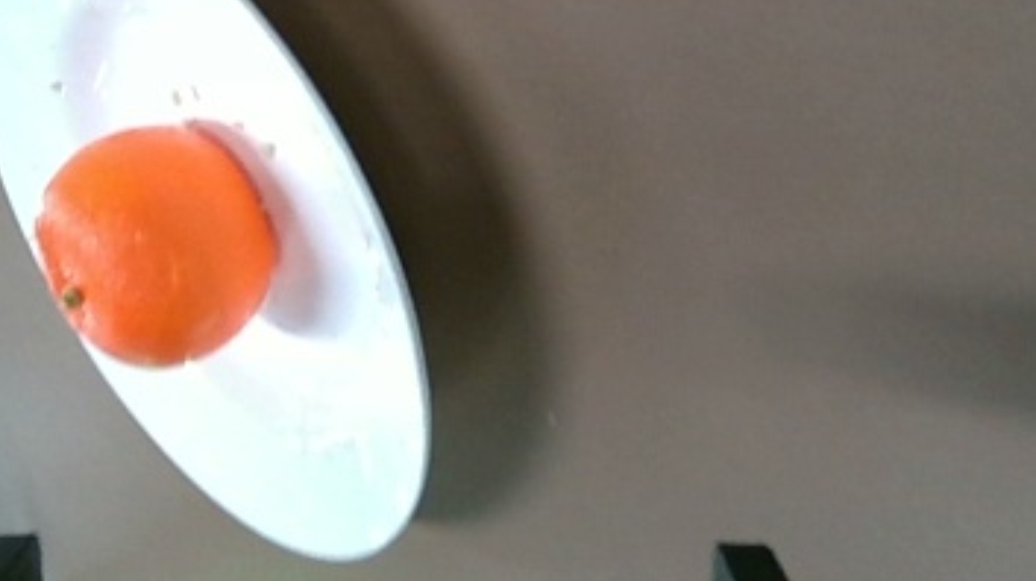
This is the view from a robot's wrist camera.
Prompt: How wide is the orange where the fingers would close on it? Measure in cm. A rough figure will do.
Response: 7

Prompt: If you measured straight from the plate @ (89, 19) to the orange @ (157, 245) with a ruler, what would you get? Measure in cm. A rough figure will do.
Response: 8

